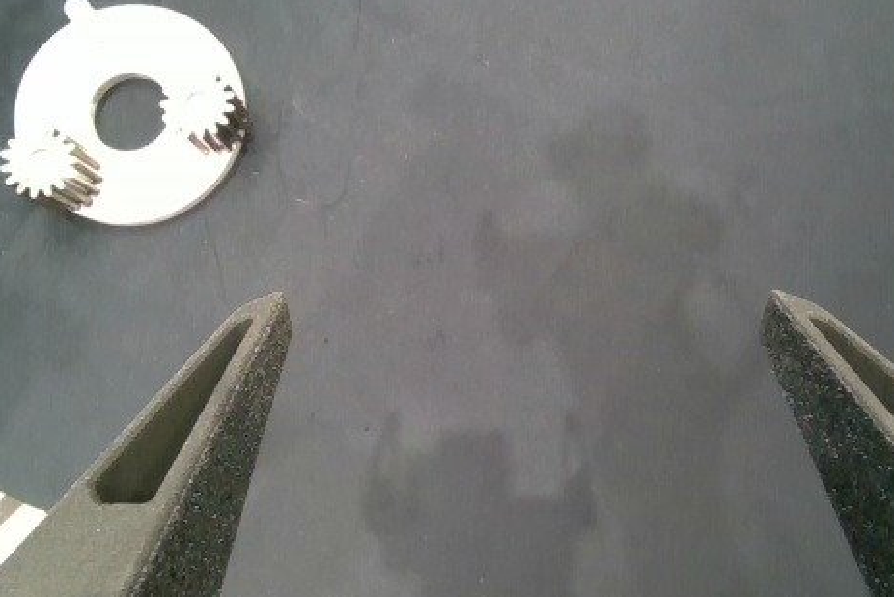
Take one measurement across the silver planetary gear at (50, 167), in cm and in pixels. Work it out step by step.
Physical size ≈ 3.8 cm
Edge pixels: (40, 199), (61, 135)
Apparent size = √((61 - 40)² + (199 - 135)²) = 67 px
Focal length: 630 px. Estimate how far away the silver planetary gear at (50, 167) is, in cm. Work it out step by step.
Depth = focal length · physical size / apparent size = 630 · 3.8 / 67 = 35.7 cm
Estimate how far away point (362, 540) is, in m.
0.357
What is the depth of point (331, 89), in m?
0.386
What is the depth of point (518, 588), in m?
0.355
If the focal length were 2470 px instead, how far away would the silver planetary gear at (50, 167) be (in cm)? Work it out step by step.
Depth = focal length · physical size / apparent size = 2470 · 3.8 / 67 = 140.1 cm
